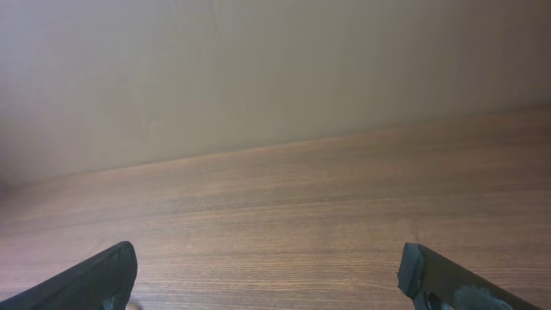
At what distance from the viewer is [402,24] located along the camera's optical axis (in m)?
0.506

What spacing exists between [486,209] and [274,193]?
11.38 inches

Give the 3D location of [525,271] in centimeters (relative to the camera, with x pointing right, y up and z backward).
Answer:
(23.3, -10.8, -25.5)

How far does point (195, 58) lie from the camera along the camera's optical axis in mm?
598

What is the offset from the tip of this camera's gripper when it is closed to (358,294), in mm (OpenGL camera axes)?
(85, -103, -180)

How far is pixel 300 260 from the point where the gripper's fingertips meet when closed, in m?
0.254

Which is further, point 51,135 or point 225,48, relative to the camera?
point 51,135

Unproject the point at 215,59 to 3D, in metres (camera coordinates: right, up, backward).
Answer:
(-0.121, 0.201, -0.593)

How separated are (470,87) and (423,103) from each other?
8.6cm

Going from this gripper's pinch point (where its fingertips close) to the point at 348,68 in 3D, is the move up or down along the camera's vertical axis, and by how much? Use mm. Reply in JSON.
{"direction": "up", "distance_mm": 206}

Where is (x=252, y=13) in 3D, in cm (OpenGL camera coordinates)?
(-3.9, 27.3, -53.9)

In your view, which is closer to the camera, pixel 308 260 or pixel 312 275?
pixel 312 275

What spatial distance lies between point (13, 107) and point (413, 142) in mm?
977

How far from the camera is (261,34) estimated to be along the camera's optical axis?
0.554 m

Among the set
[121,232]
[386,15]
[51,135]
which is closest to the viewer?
[121,232]

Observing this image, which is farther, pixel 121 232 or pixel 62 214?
pixel 62 214

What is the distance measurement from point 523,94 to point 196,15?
64.8 cm

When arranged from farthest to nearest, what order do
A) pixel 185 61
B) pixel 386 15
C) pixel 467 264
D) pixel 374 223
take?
pixel 185 61 → pixel 386 15 → pixel 374 223 → pixel 467 264

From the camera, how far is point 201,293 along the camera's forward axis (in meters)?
0.321

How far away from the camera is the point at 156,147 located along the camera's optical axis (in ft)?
2.377

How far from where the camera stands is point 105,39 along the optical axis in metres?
0.608

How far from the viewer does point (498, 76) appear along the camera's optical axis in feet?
1.700

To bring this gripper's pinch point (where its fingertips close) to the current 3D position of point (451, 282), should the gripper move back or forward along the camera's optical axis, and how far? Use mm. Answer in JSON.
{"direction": "back", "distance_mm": 23}

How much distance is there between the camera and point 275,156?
596mm

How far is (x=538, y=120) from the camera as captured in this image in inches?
18.68

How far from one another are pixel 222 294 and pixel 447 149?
414 mm

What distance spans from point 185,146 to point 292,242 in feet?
1.470
